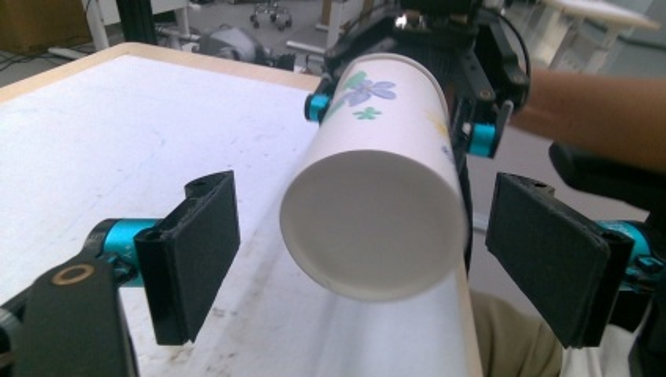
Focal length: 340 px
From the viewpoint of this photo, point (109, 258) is 3.0 inches away.
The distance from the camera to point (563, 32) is 119.4 inches.
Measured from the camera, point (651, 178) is 12.6 inches away.
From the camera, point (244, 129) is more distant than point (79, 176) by 4.1 inches.
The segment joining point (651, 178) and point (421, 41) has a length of 11.2 inches.
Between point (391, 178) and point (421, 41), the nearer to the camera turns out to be point (391, 178).
